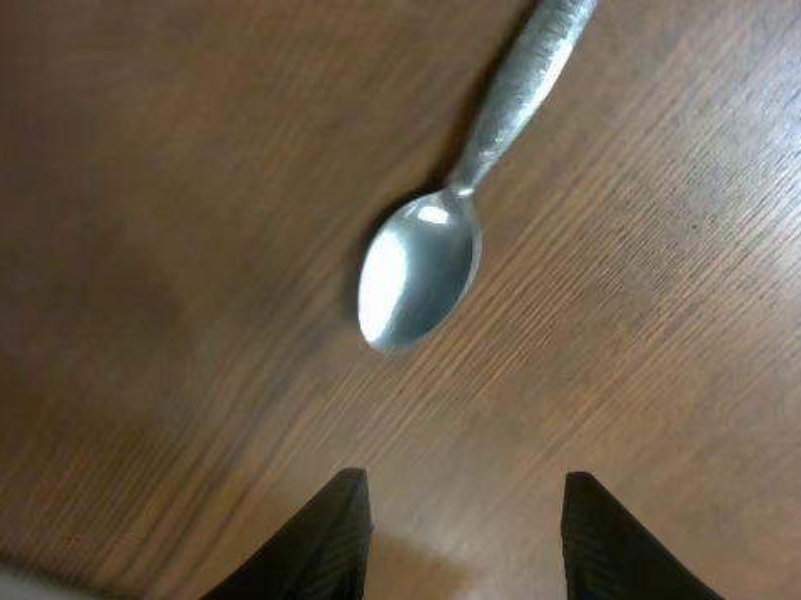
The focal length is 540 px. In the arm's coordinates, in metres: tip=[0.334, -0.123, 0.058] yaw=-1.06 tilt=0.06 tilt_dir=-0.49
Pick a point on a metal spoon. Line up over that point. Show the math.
Metal spoon: at (421, 260)
Spot straight below the gripper: (449, 326)
Error right in the picture ≈ -0.008 m
Error up in the picture ≈ 0.021 m
Picture right, in the arm's axes = (cos(yaw), sin(yaw)) = (cos(-1.06), sin(-1.06)) = (0.489, -0.872)
Picture up, in the arm's axes = (-sin(yaw), cos(yaw)) = (0.872, 0.489)
Move = error right × picture right + error up × picture up = -0.008 × (0.489, -0.872) + 0.021 × (0.872, 0.489) = (0.014, 0.017) m
Target = tip + move = (0.334, -0.123) + (0.014, 0.017) = (0.348, -0.106) m
Distance to move = √(0.014² + 0.017²) = 0.022 m
Lined up before the move (within 0.02 m)? 0.022 ≥ 0.02, so no
